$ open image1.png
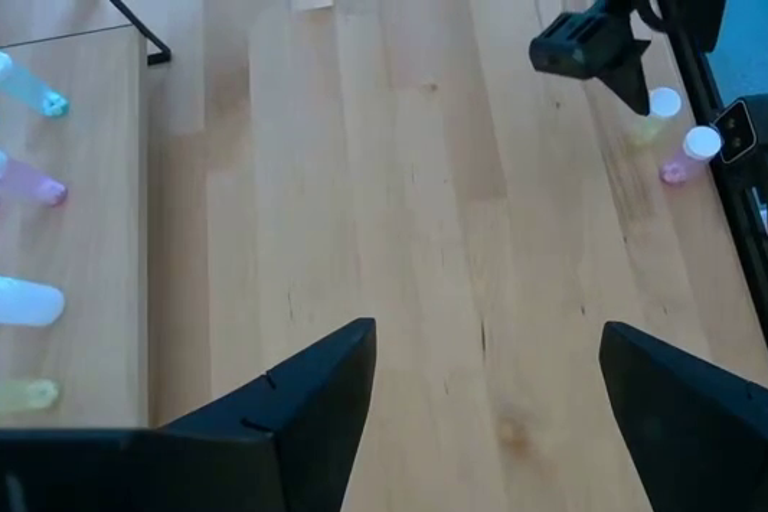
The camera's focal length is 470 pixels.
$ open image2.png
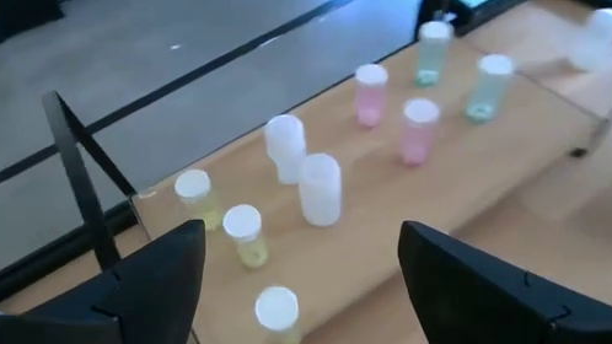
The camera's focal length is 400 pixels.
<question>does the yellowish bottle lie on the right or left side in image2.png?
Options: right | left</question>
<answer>left</answer>
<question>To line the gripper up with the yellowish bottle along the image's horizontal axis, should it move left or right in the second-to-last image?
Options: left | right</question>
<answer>left</answer>
